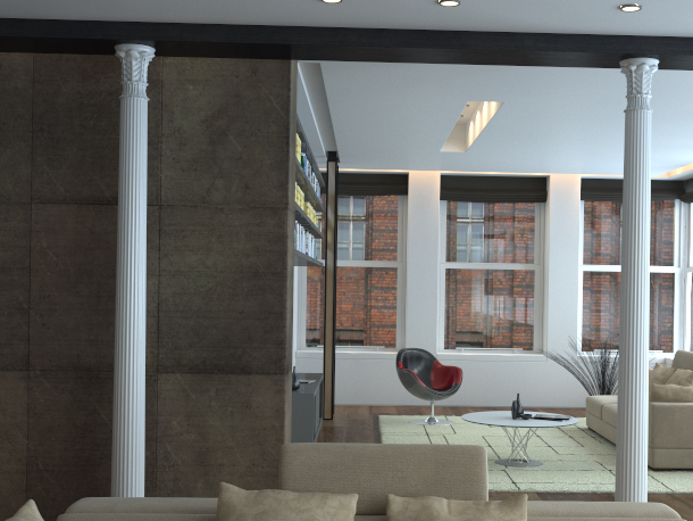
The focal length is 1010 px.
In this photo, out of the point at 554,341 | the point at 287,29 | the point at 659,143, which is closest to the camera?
the point at 287,29

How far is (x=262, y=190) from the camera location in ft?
20.2

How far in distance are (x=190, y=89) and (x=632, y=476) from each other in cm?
349

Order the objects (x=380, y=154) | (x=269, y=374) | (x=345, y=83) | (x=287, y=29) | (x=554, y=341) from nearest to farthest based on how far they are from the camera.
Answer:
(x=287, y=29)
(x=269, y=374)
(x=345, y=83)
(x=380, y=154)
(x=554, y=341)

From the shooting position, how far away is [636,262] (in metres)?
5.80

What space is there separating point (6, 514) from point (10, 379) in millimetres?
812

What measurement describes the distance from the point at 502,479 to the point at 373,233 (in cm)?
583

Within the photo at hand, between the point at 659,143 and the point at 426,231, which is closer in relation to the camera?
the point at 659,143

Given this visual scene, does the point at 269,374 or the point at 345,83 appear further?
the point at 345,83

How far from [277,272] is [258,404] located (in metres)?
0.81

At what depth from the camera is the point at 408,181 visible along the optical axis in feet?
42.9

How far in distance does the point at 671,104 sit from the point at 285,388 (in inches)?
153

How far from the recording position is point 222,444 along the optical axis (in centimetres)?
612

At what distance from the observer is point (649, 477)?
806 cm

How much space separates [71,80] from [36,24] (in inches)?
19.2

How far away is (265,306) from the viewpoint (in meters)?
6.13

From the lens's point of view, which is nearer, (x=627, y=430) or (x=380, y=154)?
(x=627, y=430)

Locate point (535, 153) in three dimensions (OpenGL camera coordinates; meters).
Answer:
(2.04, 1.16, -10.79)

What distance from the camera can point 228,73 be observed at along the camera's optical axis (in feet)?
20.2

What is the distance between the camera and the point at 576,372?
11568mm

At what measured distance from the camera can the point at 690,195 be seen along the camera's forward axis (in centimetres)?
1264

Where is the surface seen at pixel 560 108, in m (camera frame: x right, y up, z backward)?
(1.73, 1.22, -8.09)

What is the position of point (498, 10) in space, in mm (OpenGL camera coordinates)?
(796, 1306, -5283)
